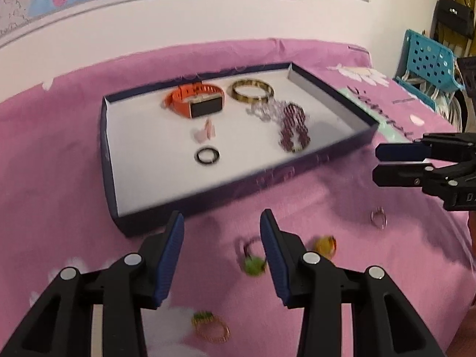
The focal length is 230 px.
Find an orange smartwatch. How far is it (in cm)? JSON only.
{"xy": [196, 100], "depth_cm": 24.8}
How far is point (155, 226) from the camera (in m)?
0.157
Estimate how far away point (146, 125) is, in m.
0.252
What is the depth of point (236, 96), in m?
0.294
